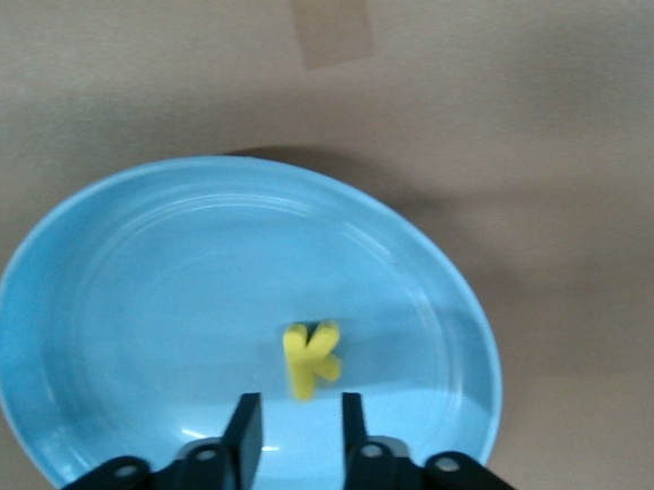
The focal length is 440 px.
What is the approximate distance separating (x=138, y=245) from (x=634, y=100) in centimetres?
17.9

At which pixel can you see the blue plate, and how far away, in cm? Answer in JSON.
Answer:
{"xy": [135, 317], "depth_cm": 17.7}

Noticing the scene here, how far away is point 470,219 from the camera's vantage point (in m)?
0.161

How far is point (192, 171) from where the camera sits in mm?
141

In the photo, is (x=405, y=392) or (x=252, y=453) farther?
(x=405, y=392)

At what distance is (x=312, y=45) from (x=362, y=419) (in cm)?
12.3

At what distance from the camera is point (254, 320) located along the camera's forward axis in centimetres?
17.6

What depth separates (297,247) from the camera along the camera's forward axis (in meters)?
0.162

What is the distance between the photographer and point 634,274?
163 mm

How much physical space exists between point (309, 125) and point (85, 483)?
0.402 feet

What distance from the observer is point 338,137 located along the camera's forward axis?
154 mm

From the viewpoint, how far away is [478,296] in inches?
6.74

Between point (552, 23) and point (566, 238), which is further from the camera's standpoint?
point (566, 238)

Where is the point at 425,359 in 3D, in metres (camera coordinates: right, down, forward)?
(0.039, 0.046, 0.173)

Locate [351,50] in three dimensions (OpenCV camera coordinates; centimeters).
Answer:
(0.8, -6.4, 14.4)

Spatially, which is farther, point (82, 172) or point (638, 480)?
point (638, 480)

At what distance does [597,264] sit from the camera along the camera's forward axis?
0.535ft

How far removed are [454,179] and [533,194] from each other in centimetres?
2.9
